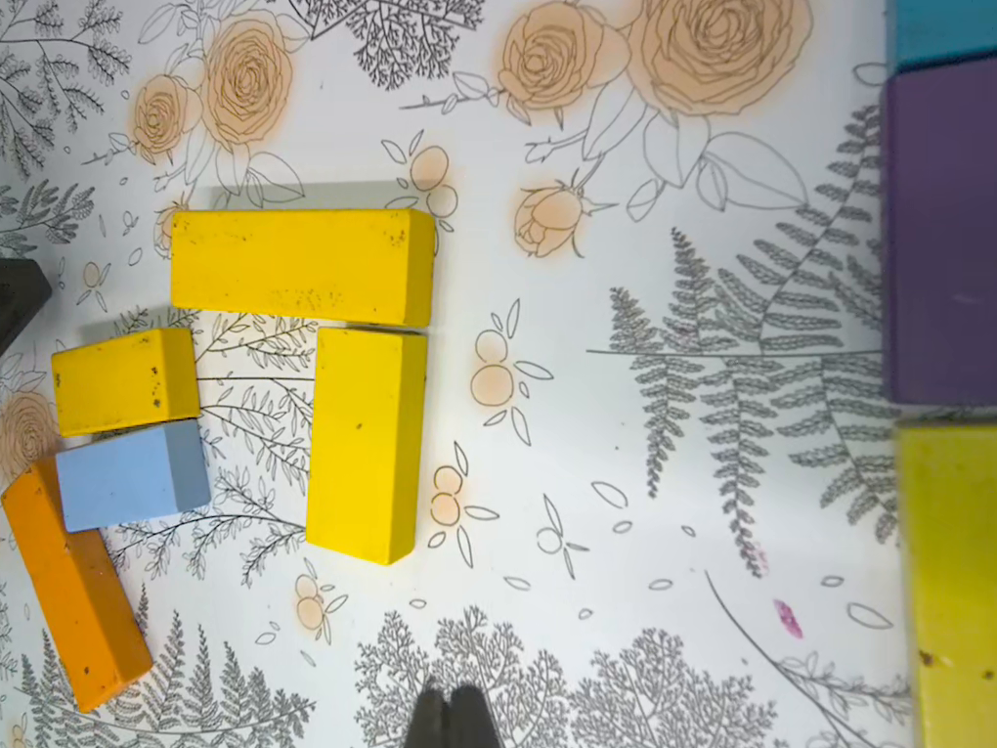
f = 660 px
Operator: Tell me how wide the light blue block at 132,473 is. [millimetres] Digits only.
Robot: 29
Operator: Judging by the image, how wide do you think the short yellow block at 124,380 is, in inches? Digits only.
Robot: 1.2
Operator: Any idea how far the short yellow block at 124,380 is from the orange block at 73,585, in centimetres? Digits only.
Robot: 7.8
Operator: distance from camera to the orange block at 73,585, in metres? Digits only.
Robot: 0.244
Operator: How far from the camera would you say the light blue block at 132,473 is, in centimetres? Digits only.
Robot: 22.9
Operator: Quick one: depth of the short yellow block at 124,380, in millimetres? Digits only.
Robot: 229
